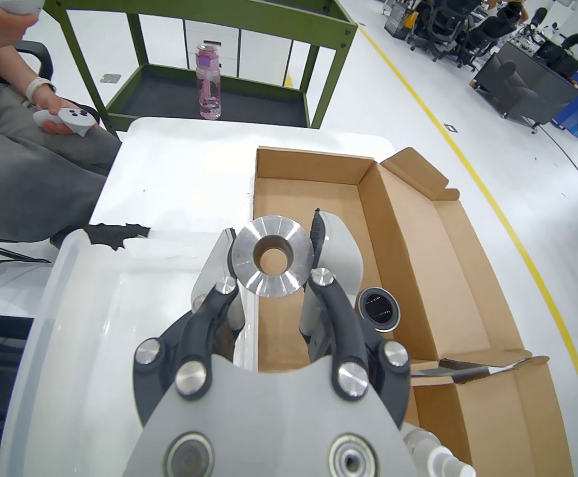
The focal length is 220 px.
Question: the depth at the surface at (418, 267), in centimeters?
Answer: 28.8 cm

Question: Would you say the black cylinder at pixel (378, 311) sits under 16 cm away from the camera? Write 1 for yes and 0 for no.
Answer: 0

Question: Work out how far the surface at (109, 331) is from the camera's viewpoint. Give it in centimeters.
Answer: 25.9 cm

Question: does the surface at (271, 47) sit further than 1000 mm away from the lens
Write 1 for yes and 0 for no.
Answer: 1

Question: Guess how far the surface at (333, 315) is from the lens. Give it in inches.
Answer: 3.0 in

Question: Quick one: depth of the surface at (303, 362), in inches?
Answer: 10.6 in

